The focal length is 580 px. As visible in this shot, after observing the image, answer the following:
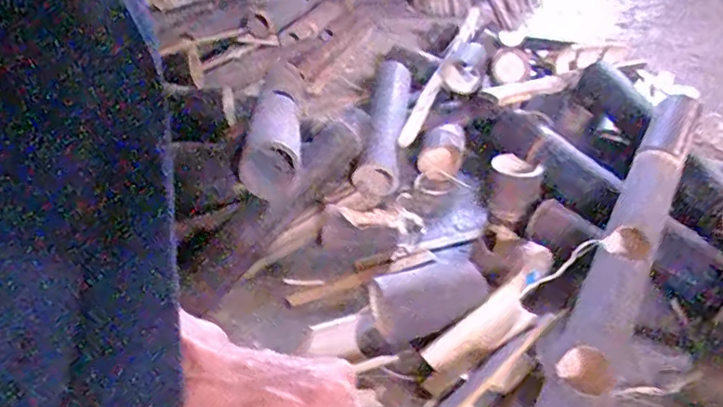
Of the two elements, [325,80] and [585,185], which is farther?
[325,80]

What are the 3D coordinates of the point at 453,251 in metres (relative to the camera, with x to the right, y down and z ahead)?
(0.137, 0.071, 0.861)

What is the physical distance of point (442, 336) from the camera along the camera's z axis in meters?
0.689

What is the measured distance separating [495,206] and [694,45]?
1.099m

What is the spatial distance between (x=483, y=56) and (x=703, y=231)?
58.2 centimetres

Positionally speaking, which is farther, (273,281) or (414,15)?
(414,15)

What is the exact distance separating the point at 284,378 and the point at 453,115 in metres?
0.925

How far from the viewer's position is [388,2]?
1841 millimetres

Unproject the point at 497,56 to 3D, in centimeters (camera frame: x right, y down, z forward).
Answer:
(29.0, -31.3, 123.3)

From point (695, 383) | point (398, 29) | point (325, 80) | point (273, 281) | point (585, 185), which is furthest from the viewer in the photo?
point (398, 29)

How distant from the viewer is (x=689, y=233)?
805 millimetres

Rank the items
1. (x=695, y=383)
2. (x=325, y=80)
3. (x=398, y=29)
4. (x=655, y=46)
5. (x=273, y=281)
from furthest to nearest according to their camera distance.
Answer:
(x=655, y=46) → (x=398, y=29) → (x=325, y=80) → (x=273, y=281) → (x=695, y=383)

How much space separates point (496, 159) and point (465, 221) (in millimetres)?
118

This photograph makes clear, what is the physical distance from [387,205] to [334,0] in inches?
46.30

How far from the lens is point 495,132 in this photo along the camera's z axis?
1.076 m

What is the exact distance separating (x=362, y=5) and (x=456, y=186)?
1.056 metres

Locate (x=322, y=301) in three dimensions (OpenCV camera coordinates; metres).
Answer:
(-0.052, 0.130, 0.771)

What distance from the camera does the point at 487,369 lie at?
24.97 inches

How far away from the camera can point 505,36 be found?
1276mm

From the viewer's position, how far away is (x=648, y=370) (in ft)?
2.261

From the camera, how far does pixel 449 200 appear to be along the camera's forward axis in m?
0.982

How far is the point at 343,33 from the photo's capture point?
5.694ft

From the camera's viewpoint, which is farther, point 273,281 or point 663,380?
point 273,281
